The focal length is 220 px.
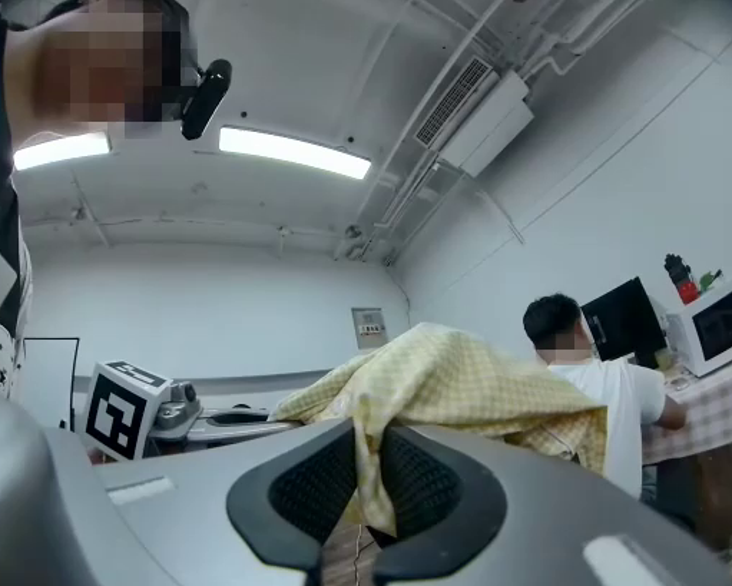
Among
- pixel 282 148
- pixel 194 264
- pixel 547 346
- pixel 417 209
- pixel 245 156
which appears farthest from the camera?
pixel 417 209

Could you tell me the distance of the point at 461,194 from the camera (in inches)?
93.93

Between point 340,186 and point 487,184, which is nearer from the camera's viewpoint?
point 487,184

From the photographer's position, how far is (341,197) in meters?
2.600

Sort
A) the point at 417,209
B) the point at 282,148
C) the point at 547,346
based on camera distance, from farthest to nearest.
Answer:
the point at 417,209 → the point at 282,148 → the point at 547,346

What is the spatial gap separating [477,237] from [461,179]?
74.1 centimetres

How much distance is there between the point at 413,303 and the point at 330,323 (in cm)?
126.1

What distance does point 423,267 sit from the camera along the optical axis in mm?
2961

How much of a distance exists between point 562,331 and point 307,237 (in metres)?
2.811

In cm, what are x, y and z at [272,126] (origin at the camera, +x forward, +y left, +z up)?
(173.8, 88.8, 160.9)

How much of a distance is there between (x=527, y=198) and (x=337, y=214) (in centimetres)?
219.6

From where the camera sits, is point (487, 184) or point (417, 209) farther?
point (417, 209)

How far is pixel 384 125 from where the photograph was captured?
1.975 m

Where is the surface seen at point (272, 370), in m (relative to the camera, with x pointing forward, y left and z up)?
(2.072, 0.979, -0.796)

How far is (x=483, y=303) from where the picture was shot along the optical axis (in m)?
2.140

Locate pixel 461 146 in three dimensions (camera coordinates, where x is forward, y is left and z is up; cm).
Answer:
(172.4, -87.4, 137.0)

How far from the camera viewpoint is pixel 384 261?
3487 millimetres

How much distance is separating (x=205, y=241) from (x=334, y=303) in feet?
6.075

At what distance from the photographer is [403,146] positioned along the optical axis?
220.3 cm

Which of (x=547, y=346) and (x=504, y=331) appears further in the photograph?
(x=504, y=331)

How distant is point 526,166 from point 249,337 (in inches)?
130.25

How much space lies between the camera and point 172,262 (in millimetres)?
2100

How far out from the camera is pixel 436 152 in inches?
72.07
